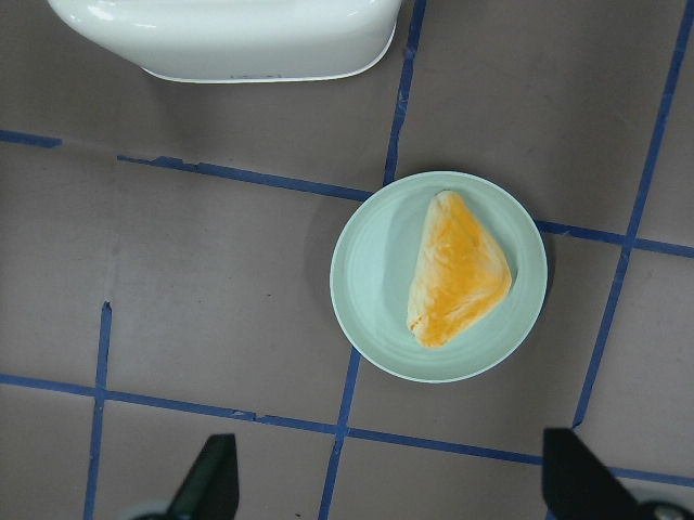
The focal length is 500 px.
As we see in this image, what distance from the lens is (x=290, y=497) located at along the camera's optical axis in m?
0.530

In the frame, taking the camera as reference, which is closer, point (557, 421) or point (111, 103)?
point (111, 103)

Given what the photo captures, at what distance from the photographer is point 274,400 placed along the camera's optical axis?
1.669 ft

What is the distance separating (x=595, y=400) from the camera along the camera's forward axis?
1.682ft

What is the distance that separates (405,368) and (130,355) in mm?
272

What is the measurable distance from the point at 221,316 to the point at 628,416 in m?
0.428

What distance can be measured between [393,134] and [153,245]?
0.818 ft

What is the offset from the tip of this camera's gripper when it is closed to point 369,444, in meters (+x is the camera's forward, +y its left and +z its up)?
(0.359, -0.005, -0.135)

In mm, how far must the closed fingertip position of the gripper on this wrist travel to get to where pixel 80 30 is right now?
297

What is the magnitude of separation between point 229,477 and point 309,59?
0.298 m

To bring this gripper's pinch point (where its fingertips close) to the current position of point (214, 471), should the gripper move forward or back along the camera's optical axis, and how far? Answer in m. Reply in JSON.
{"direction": "back", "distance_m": 0.037}

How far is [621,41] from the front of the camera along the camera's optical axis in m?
0.447

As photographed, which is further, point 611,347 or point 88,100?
point 611,347

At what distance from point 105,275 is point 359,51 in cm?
32.0

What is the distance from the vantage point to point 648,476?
20.90 inches

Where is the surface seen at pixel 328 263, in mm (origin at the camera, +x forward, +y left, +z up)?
(483, 25, -7)

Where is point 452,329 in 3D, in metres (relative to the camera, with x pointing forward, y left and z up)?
(0.461, -0.091, -0.067)

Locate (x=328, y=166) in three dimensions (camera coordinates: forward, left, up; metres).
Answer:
(0.466, 0.024, 0.084)

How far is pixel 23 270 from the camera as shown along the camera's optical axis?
48.1 cm

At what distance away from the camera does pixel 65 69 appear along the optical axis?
1.470 ft

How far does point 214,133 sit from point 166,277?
146mm

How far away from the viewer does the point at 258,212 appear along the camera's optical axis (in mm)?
473

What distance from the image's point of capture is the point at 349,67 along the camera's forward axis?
407 millimetres

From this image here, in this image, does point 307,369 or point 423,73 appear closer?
point 423,73

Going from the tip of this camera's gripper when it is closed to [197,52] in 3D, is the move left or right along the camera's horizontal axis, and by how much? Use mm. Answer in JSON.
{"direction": "left", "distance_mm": 111}
